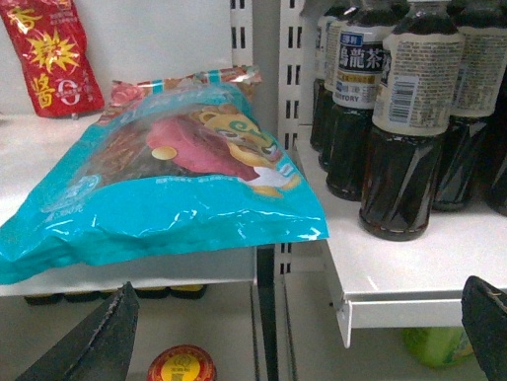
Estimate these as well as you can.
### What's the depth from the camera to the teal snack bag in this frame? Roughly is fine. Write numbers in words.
Twenty-six centimetres.

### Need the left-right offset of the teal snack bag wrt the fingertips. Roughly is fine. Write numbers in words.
Six centimetres to the left.

